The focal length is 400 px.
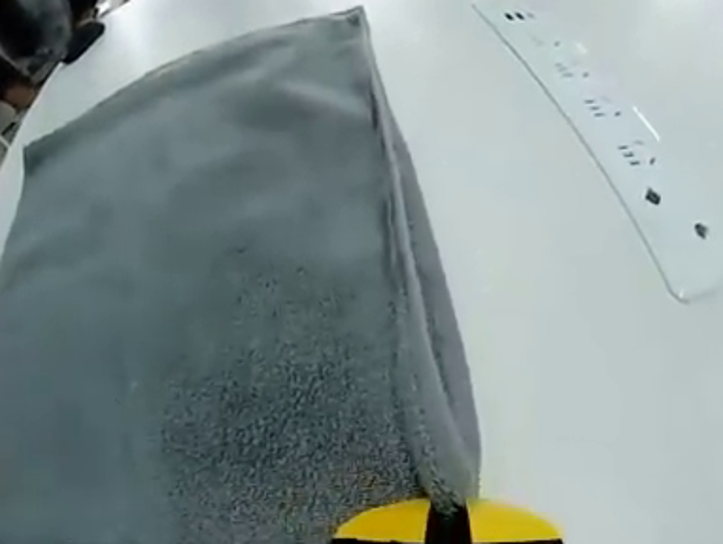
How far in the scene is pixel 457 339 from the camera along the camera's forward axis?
140mm

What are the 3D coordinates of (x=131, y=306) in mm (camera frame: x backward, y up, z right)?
(-168, -13, -111)

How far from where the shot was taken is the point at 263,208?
0.176 m

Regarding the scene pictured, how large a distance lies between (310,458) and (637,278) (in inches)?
6.25

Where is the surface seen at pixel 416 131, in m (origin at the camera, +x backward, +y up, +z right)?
(-0.209, 0.078, 0.028)

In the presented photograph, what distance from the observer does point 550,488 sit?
0.120 metres

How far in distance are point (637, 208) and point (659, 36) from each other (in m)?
0.245

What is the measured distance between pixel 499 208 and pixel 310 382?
0.377 feet

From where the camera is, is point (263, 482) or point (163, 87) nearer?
point (263, 482)

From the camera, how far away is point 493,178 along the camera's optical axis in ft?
0.611

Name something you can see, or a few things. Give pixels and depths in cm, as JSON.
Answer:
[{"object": "white power strip", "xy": [606, 118], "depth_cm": 19.8}, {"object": "towel", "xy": [210, 297], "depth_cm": 16.0}]

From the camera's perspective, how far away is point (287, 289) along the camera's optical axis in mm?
155

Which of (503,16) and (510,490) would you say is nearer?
(510,490)

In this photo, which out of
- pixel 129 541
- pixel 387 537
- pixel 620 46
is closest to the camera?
pixel 387 537

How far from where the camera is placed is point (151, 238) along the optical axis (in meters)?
0.182

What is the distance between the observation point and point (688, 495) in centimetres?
10.3

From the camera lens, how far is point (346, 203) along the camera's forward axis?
0.170m

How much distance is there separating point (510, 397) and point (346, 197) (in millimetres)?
107
